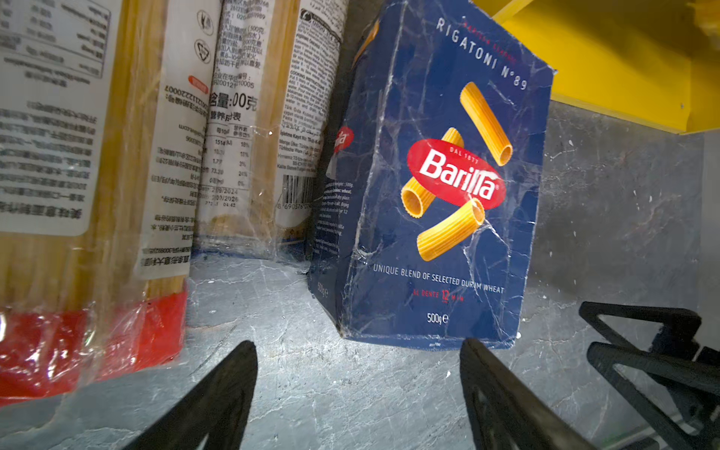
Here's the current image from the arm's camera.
The spaghetti box at [426, 224] is located 0.086 m from the end effector's fingertips.
